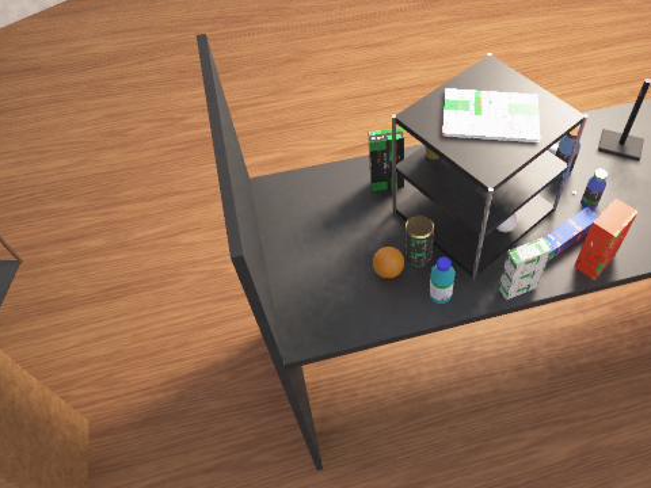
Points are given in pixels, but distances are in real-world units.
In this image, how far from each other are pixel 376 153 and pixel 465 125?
0.963ft

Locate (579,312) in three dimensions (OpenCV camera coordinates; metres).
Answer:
(0.958, 0.258, 2.219)

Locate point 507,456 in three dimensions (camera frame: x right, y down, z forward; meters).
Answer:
(0.597, 0.700, 1.946)

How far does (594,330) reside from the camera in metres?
2.171

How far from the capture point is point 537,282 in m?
1.377

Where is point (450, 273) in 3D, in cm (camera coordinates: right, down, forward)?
(27.4, 6.3, 132.3)

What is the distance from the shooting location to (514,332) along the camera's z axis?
7.218 ft

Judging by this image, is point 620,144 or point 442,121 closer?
point 442,121

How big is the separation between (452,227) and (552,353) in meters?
0.922

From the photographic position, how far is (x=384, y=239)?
152.3 cm

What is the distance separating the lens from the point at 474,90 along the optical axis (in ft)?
4.377

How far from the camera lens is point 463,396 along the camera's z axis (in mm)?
2082

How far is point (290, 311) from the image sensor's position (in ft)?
4.695

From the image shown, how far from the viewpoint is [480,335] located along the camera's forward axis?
2209 mm

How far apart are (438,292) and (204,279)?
52.18 inches

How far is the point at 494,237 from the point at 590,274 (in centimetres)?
24.5

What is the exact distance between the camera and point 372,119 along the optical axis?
2910 mm

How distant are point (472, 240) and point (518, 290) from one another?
0.579ft

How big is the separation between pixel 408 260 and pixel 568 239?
1.281 ft
